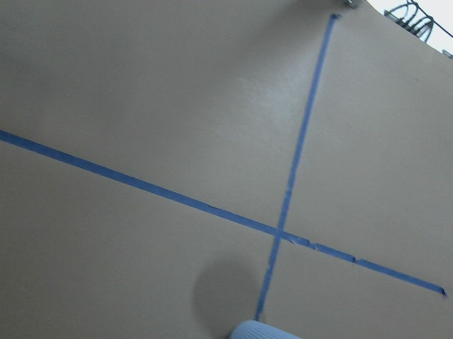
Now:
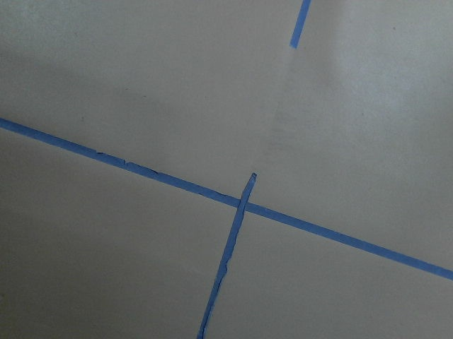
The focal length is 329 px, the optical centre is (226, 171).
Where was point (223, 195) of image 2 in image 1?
out of view
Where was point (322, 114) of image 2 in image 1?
[48, 24]
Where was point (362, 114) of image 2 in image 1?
[96, 30]
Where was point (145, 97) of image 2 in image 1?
out of view
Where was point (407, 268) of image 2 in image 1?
[123, 186]
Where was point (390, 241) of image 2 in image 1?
[109, 160]
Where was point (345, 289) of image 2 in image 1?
[48, 203]
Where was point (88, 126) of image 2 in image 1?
out of view
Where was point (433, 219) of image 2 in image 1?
[160, 142]
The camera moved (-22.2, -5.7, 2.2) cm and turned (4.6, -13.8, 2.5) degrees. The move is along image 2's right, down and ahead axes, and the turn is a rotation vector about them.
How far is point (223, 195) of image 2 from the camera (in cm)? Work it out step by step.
In image 1: out of view, so can't triangulate
Depth ≈ 35.7 cm
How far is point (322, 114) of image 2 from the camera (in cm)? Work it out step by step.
In image 1: (48, 24)
Lens distortion: small
With the camera's turn undone = (48, 24) rotated by (-4.6, 13.8, -2.5) degrees = (139, 72)
Parallax in x = 139 − 322 = -183 px
Pixels from centre = 139 − 226 = -87 px
Depth = (focal length × move right − pixels from centre × move ahead) / parallax = (329 × (-22.2) − (-87) × 2.2) / (-183) = (-7303.8 − (-191.4)) / (-183) = -7112.4 / (-183) = 38.9 cm
